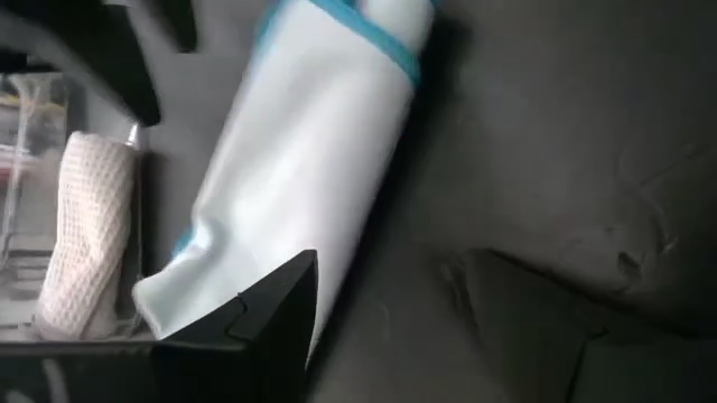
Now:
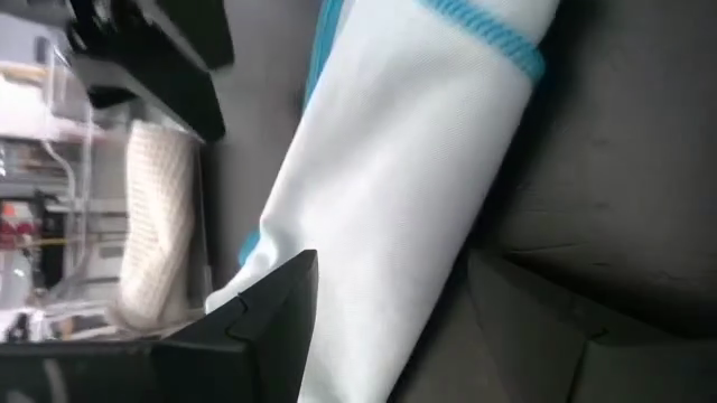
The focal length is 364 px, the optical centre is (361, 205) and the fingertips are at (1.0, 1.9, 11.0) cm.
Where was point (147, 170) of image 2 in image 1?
[81, 180]
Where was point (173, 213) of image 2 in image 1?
[107, 222]
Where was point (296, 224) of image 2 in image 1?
[230, 212]
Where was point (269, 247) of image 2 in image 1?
[203, 237]
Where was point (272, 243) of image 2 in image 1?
[207, 233]
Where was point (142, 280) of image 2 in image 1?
[67, 293]
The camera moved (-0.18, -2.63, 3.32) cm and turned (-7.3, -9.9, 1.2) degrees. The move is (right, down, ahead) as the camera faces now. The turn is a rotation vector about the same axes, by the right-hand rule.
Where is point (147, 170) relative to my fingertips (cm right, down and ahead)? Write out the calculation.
Same point in image 1: (81, 180)
Lens distortion: small
Without the rotation = (81, 180) rotated by (7.3, 9.9, -1.2) degrees = (166, 143)
Disparity in y = 143 - 170 = -27 px
Pixels from centre = 143 - 205 = -62 px
Depth = (focal length * move down - pixels from centre * move ahead) / disparity = (364 * (-2.63) - (-62) * 3.32) / (-27) = (-957.32 - (-205.84)) / (-27) = -751.48 / (-27) = 27.8 cm
Right of the camera: about -16.5 cm
Down from the camera: about -2.7 cm
Offset = (right, down, depth) - fingertips = (-16.5, -2.7, 27.8) - (1.0, 1.9, 11.0) = (-17.5, -4.6, 16.8) cm
If I closed now, would that point be between the fingertips? no
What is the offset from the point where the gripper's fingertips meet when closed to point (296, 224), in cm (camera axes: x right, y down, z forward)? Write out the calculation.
Same point in image 1: (230, 212)
Lens distortion: small
Without the rotation = (230, 212) rotated by (7.3, 9.9, -1.2) degrees = (297, 168)
Disparity in y = 168 - 224 = -56 px
Pixels from centre = 168 - 205 = -37 px
Depth = (focal length * move down - pixels from centre * move ahead) / disparity = (364 * (-2.63) - (-37) * 3.32) / (-56) = (-957.32 - (-122.84)) / (-56) = -834.48 / (-56) = 14.9 cm
Right of the camera = (x - centre x) * depth / focal length = (296 - 361) * 14.9 / 364 = -2.7 cm
Down from the camera = (y - centre y) * depth / focal length = (224 - 205) * 14.9 / 364 = 0.8 cm
Offset = (right, down, depth) - fingertips = (-2.7, 0.8, 14.9) - (1.0, 1.9, 11.0) = (-3.7, -1.1, 3.9) cm
If I closed now, would that point be between the fingertips? no
